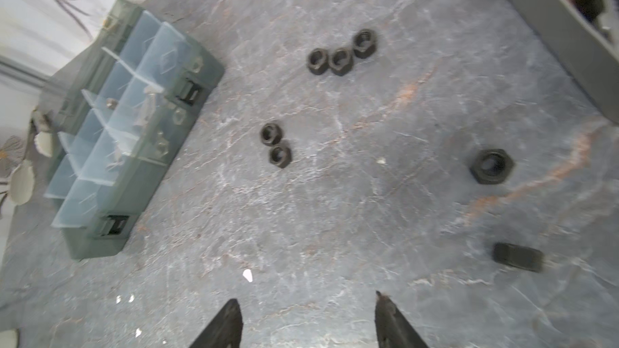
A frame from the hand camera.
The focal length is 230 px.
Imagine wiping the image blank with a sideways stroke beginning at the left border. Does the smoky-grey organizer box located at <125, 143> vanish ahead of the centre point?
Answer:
Yes.
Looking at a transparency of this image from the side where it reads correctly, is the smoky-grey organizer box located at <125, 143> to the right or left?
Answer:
Left.
